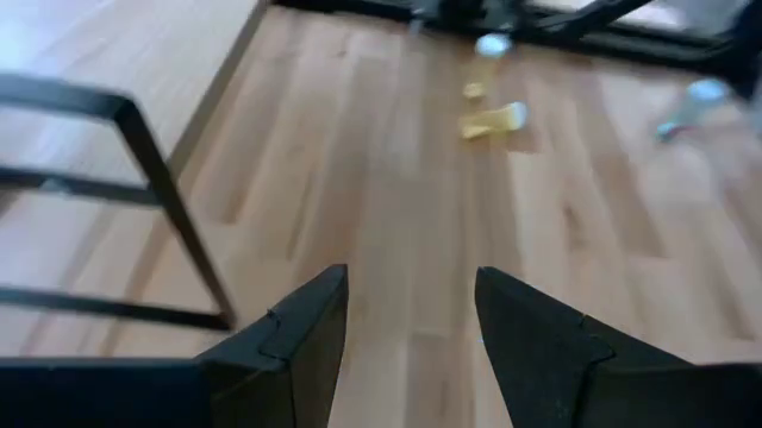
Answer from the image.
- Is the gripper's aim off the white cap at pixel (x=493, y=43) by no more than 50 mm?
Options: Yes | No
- No
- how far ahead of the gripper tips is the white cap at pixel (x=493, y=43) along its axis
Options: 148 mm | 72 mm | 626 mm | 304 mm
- 304 mm
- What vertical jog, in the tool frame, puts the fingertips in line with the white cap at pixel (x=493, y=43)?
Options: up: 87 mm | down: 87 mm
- up: 87 mm
